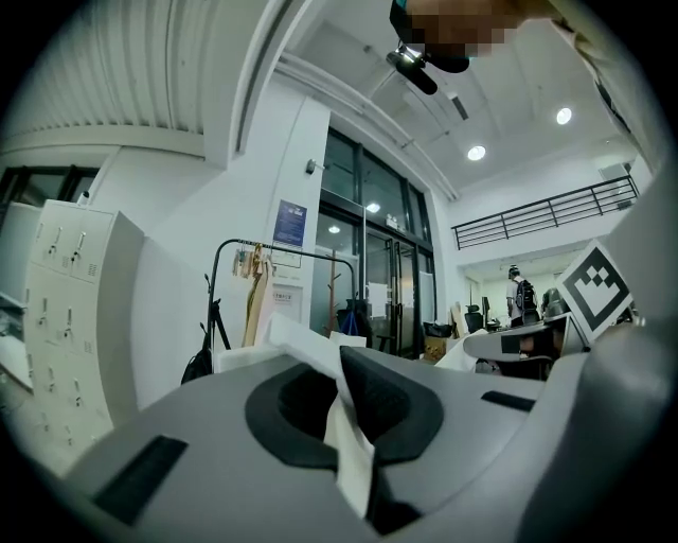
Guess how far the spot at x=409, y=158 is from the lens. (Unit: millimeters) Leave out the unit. 3557
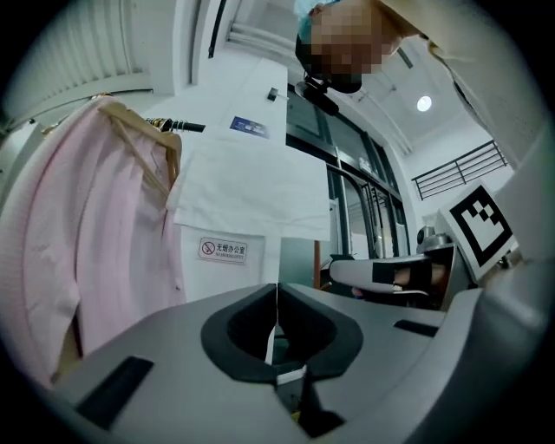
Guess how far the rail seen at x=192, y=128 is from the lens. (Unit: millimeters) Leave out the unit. 311
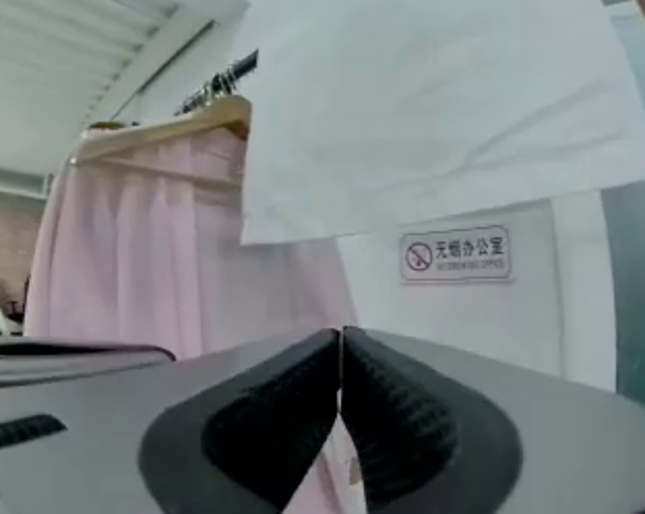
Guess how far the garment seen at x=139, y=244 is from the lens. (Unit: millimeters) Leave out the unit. 349
